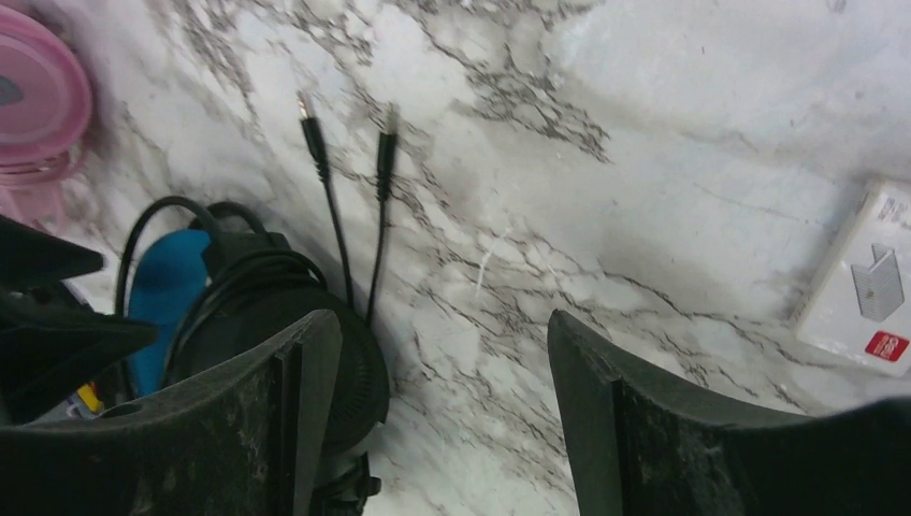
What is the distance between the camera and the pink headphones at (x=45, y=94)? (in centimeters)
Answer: around 31.0 cm
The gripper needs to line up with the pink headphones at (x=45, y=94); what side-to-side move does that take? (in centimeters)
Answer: left: 27.2 cm
